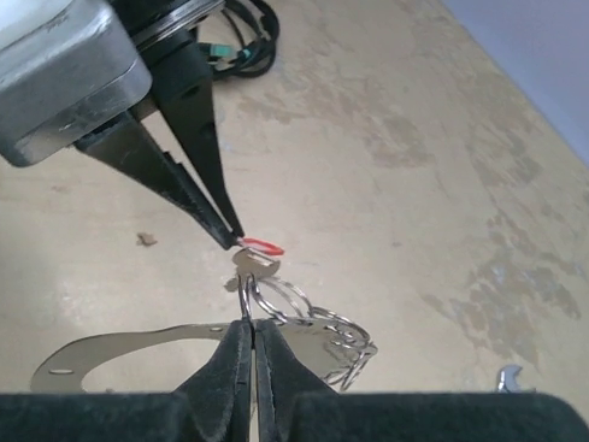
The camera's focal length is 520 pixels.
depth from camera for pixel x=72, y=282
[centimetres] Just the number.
38.2
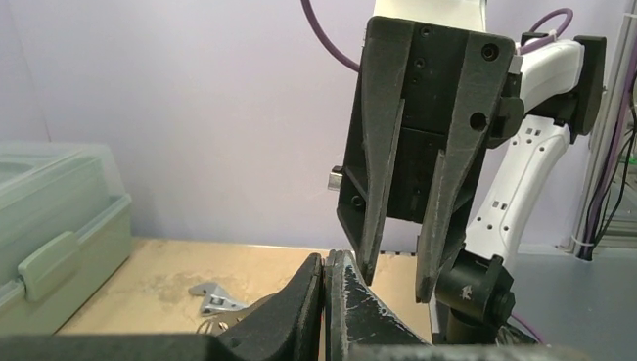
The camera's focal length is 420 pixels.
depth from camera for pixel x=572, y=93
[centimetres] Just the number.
47.0
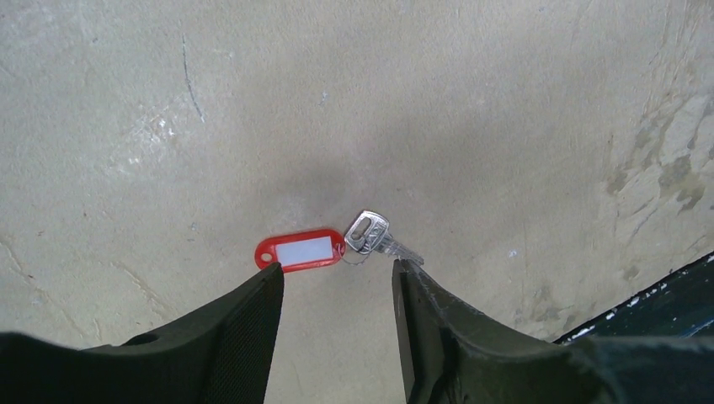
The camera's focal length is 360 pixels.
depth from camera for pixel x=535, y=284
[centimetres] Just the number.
24.7
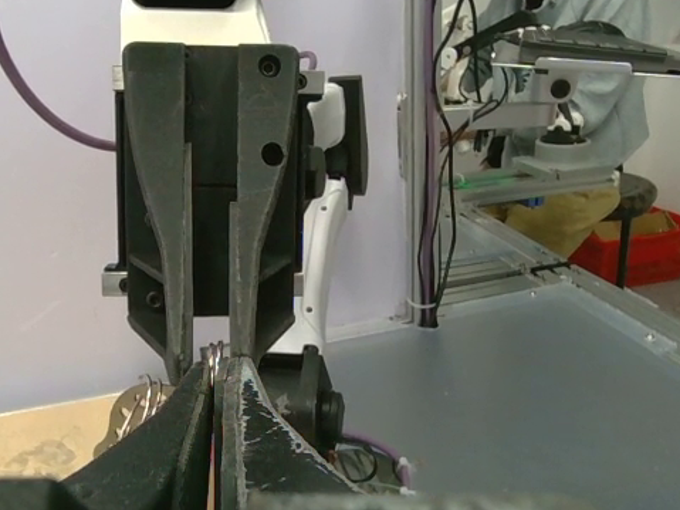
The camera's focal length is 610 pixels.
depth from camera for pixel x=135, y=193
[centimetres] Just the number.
21.5
